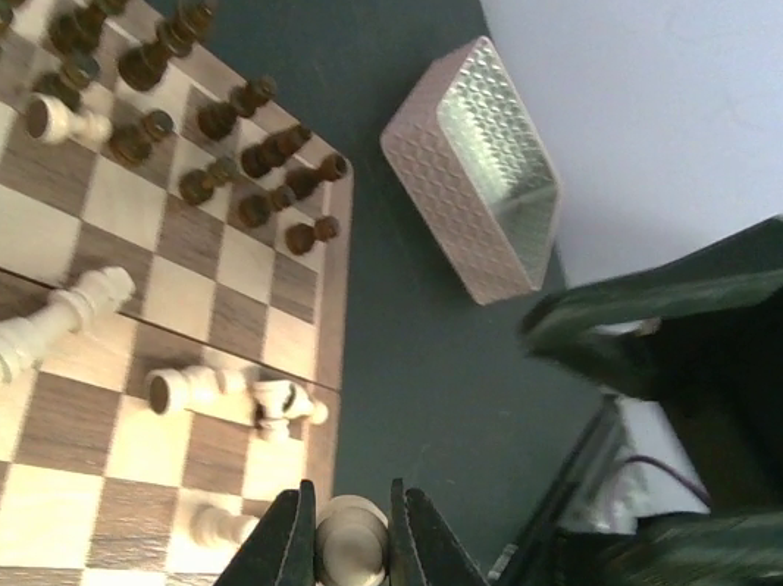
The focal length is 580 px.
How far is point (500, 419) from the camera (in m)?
0.483
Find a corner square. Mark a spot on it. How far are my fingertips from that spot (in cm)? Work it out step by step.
Where the fingertips would meet: pixel (354, 520), depth ≈ 9.6 cm
Corner square: pixel (43, 529), depth ≈ 18.0 cm
Forward = object depth - fingertip depth = 18.0 - 9.6 = 8.4 cm
Right of the fingertips ≈ -9.7 cm
Down from the fingertips ≈ 3.2 cm
Total distance = sqrt(forward^2 + right^2 + down^2) = sqrt(8.4^2 + (-9.7)^2 + 3.2^2) = 13.2 cm
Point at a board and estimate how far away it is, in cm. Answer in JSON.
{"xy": [40, 500], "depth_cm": 18.1}
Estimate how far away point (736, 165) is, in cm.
59.5
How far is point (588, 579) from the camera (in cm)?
45.3
